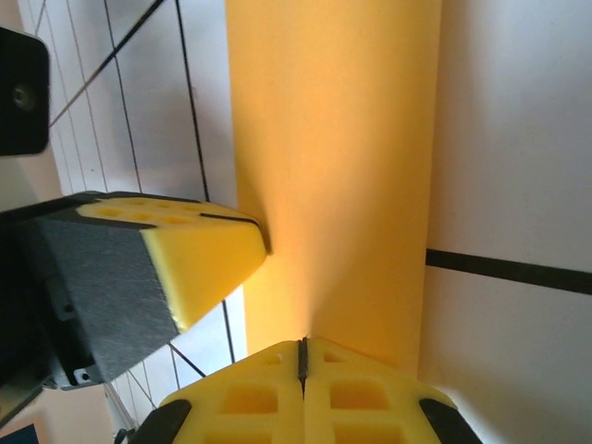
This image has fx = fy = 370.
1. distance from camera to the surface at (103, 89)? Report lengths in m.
0.262 m.
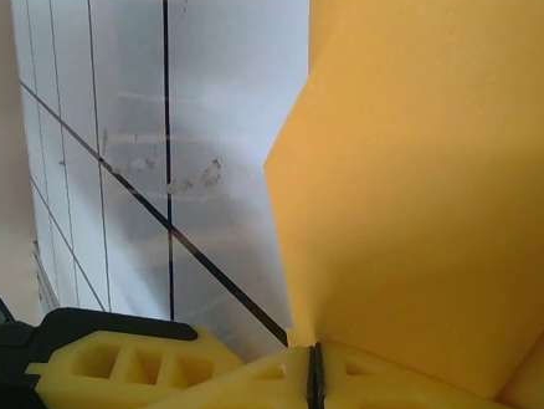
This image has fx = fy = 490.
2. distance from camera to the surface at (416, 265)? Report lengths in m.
0.077 m.
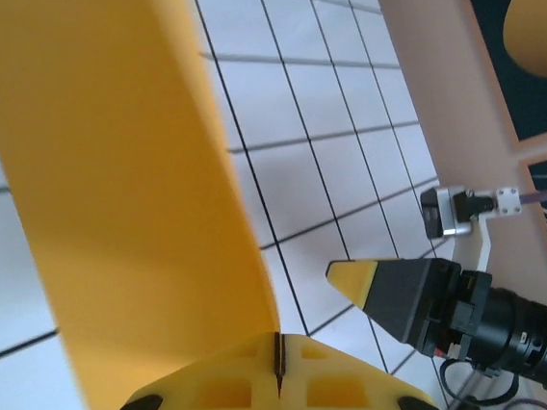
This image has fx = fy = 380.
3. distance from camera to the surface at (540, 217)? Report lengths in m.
0.622 m.
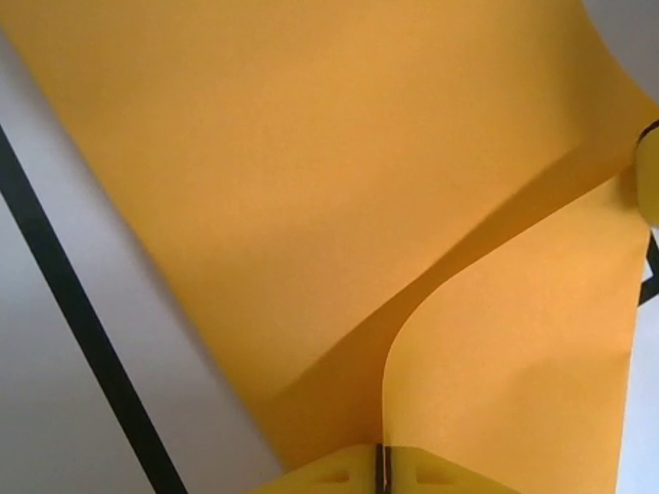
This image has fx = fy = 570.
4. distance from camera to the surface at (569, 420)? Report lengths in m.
0.102 m.
